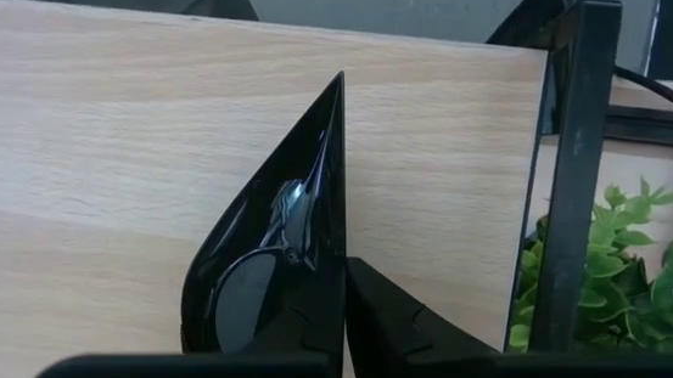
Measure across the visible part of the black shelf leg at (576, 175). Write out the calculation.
Actual size ≈ 1.1 cm
Endpoints: (554, 173), (596, 178)
Size in the image = sqrt((596 - 554)^2 + (178 - 173)^2) = 42 px
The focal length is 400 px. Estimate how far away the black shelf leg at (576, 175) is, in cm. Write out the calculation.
Distance = focal length * actual size / size in the image = 400 * 1.1 / 42 = 10.5 cm
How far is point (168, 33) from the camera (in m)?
0.159
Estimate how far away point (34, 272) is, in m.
0.167
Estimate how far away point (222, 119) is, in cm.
15.7
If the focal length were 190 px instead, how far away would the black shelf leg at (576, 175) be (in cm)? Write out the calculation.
Distance = focal length * actual size / size in the image = 190 * 1.1 / 42 = 5.0 cm
